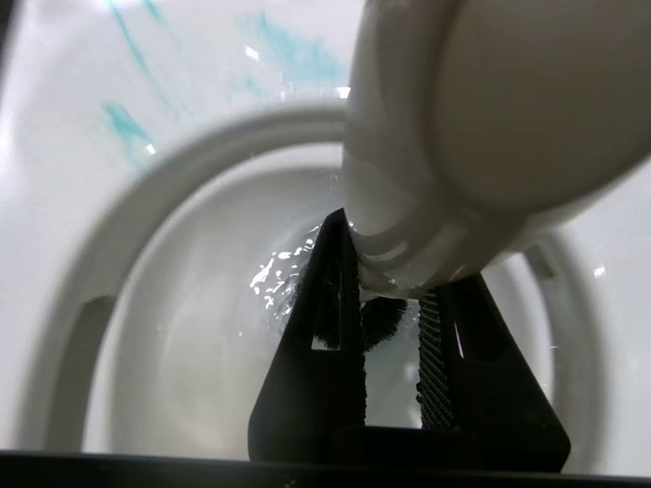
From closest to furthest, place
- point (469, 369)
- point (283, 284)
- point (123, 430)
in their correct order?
point (469, 369) → point (123, 430) → point (283, 284)

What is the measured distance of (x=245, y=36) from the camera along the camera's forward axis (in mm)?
214

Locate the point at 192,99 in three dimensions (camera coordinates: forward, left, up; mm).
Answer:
(215, 65, 71)

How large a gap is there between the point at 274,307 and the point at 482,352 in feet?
1.00

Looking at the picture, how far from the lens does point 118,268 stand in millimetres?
259

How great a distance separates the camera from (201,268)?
32.2 cm

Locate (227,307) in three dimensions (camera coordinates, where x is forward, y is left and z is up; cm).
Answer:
(35.1, 7.8, -5.0)

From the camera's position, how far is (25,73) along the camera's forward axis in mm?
220

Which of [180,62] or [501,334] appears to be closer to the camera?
[501,334]

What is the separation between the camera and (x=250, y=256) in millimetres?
347

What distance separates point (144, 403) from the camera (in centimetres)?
31.2

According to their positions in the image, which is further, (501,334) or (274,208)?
(274,208)

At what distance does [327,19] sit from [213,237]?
16.7 cm

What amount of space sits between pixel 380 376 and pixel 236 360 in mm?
118

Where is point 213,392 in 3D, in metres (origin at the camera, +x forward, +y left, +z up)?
(0.350, 0.089, -0.118)

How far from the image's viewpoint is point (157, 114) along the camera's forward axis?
8.49 inches

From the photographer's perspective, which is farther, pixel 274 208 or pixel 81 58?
pixel 274 208

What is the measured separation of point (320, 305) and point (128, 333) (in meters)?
0.24

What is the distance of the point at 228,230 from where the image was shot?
318mm

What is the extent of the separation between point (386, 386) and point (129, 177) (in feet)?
0.81

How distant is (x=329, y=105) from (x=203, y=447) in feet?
0.90

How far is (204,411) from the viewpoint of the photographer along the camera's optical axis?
1.132 feet

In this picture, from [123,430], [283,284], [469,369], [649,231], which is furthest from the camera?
[283,284]
